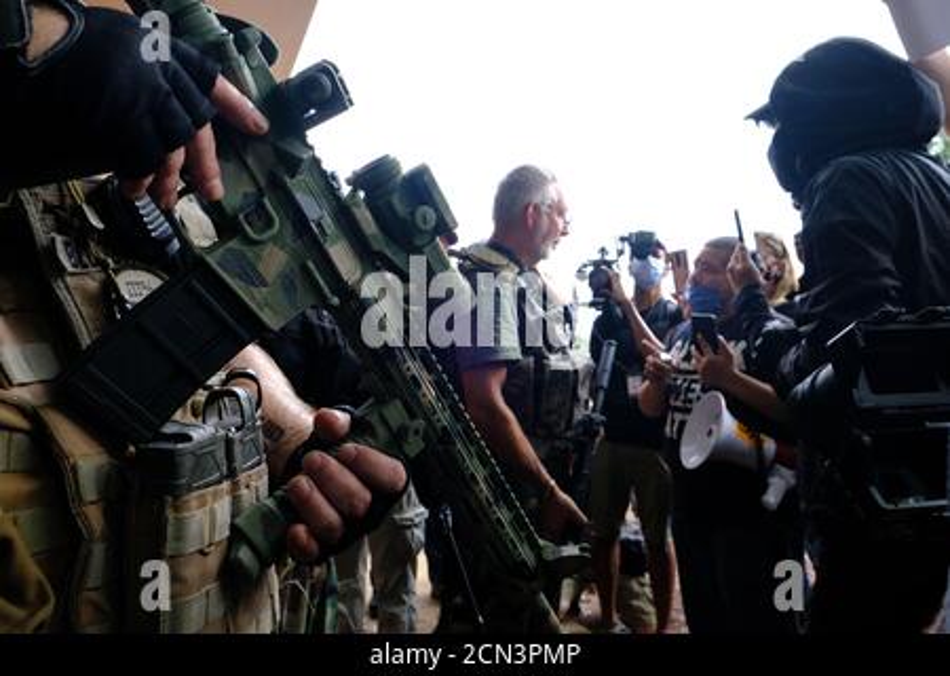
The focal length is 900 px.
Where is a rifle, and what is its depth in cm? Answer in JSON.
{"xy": [592, 425], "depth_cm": 318.9}
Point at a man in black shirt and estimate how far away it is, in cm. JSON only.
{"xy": [632, 444], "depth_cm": 363.5}
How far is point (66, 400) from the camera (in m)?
1.514
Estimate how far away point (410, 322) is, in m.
1.890
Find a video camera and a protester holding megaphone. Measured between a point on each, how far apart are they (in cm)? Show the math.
Video camera: pixel (609, 265), depth ≈ 379.9 cm
Protester holding megaphone: pixel (714, 482), depth ≈ 273.3 cm
Offset in the image plane ≈ 76.6 cm
Depth offset = 379.9 − 273.3 = 106.6 cm
Distance = √(offset in the image plane² + depth offset²) = √(76.6² + 106.6²) = 131.3 cm
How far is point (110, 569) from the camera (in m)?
1.496
